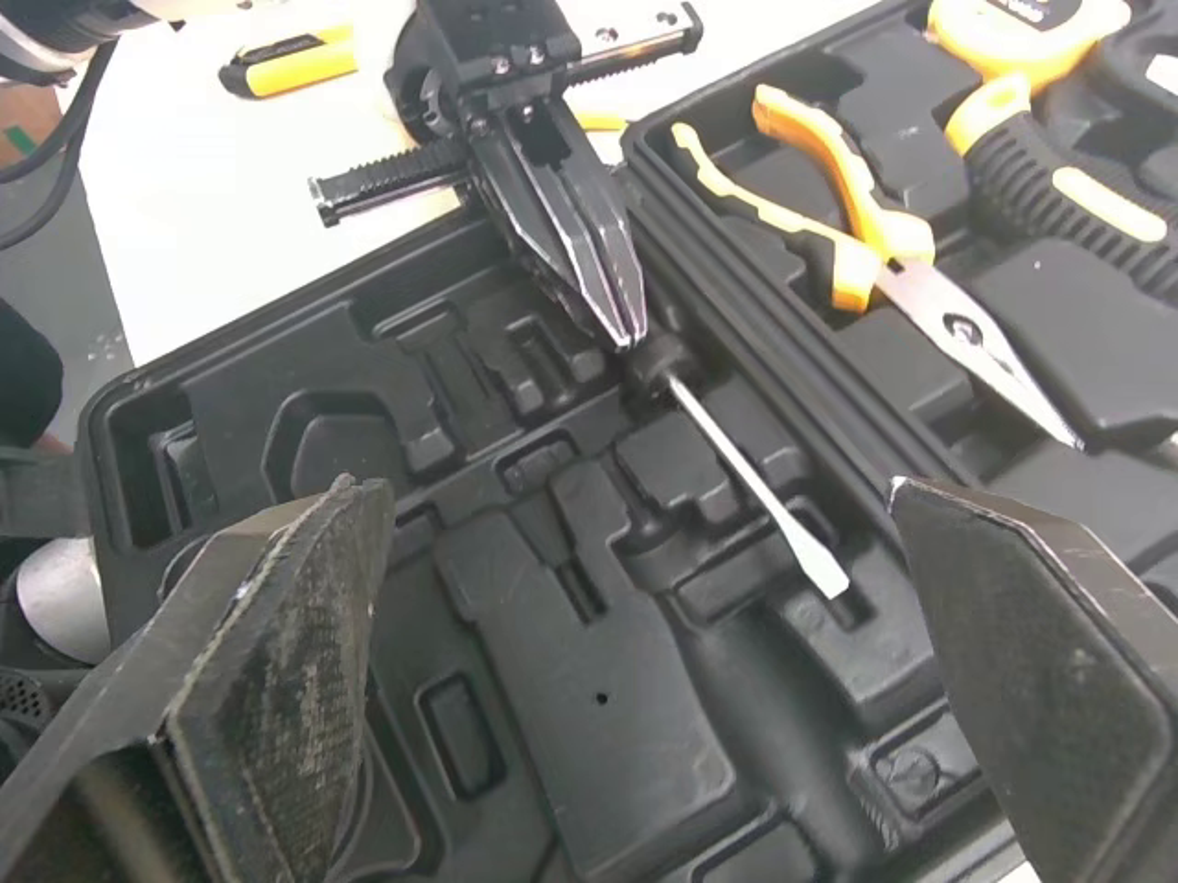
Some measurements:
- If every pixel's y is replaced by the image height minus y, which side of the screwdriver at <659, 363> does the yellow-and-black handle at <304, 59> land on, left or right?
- Left.
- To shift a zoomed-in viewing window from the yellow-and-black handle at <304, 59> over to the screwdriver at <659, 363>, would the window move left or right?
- Right.
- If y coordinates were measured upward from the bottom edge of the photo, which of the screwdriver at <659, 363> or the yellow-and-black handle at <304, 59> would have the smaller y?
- The screwdriver.
